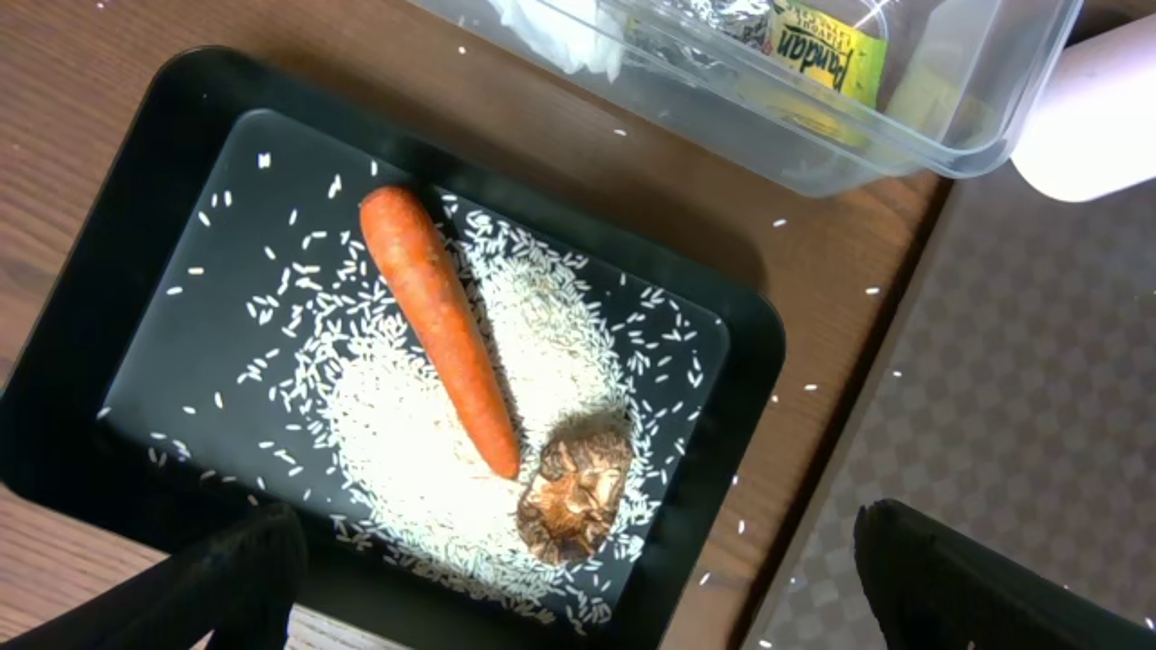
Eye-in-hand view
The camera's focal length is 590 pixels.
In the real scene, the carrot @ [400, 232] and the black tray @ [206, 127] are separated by 3.9 inches, point to point.
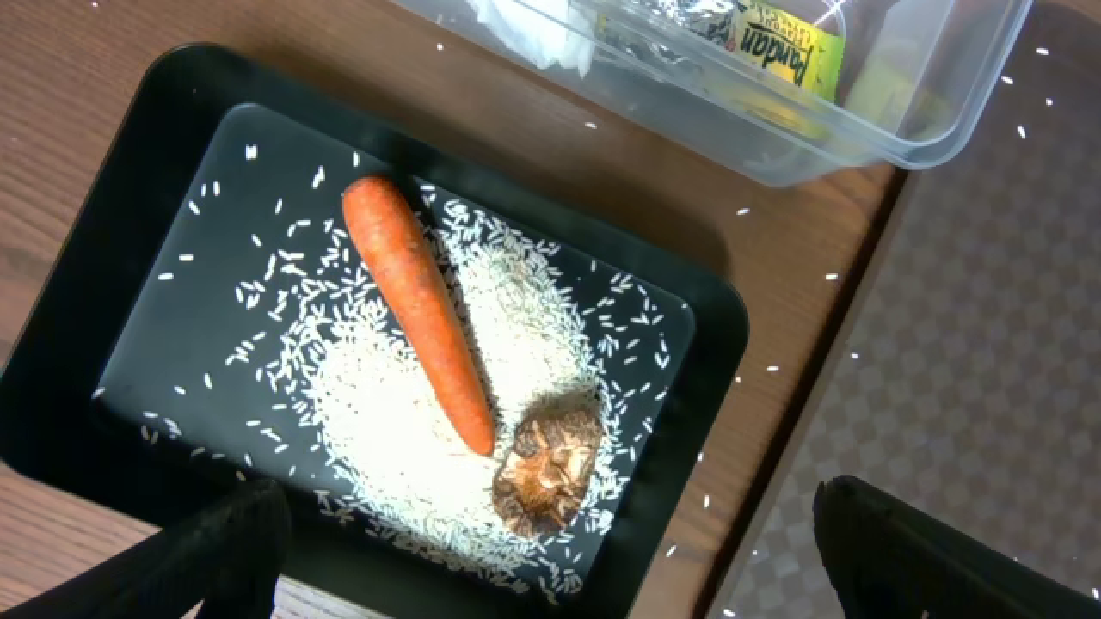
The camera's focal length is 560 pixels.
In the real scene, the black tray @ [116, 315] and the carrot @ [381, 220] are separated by 5.2 inches, point to point.
